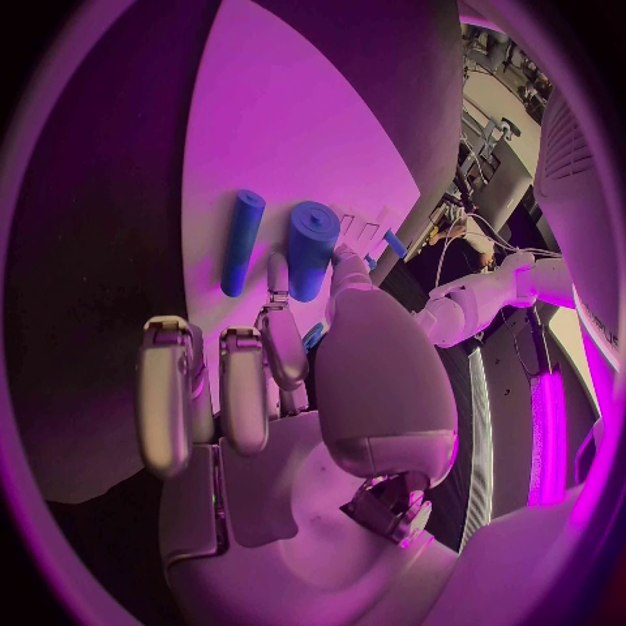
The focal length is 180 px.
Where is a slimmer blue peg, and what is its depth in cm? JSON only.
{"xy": [240, 243], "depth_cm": 7.9}
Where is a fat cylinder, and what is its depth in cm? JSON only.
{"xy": [312, 252], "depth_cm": 11.1}
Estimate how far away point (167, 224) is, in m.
0.061
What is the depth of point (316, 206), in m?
0.111
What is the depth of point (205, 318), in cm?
11.6
